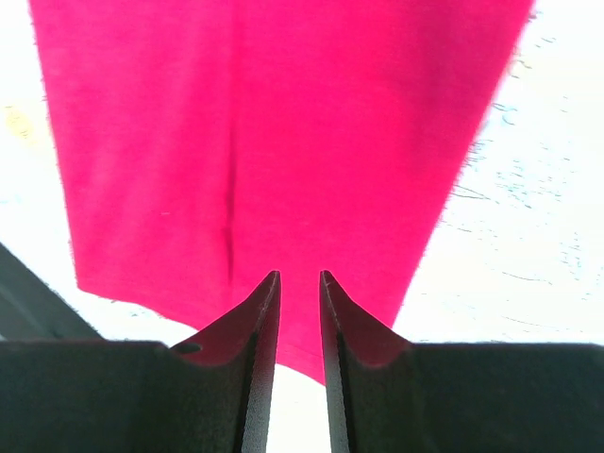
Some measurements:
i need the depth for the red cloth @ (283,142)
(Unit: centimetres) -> 18.7 cm
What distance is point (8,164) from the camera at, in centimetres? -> 24.4 cm
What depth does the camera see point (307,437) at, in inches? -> 12.9 in
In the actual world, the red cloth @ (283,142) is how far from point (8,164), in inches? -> 7.7 in
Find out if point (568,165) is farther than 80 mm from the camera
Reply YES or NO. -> YES
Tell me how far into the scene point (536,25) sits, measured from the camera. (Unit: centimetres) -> 14.1 cm
